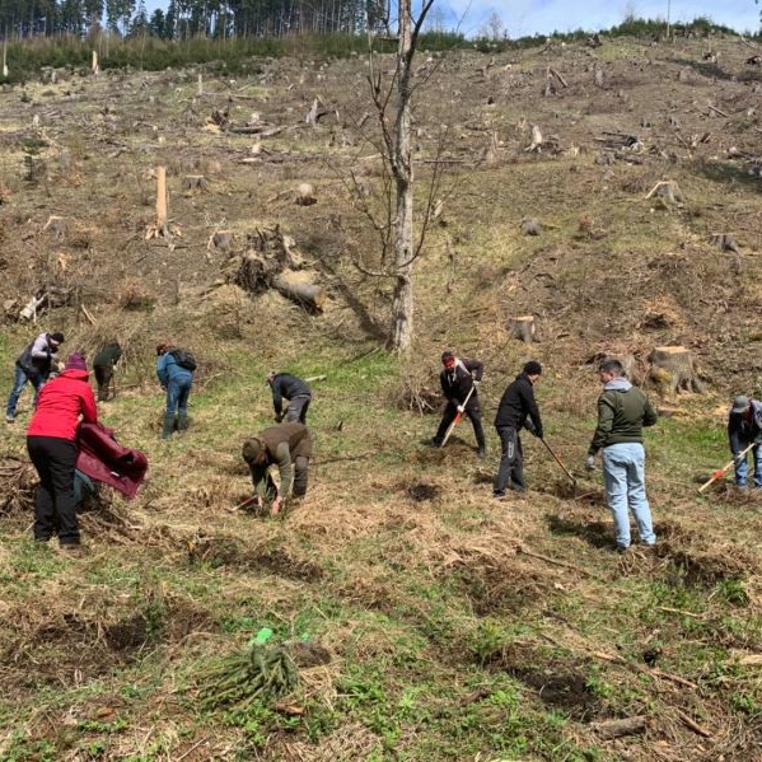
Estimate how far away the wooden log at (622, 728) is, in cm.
347.1
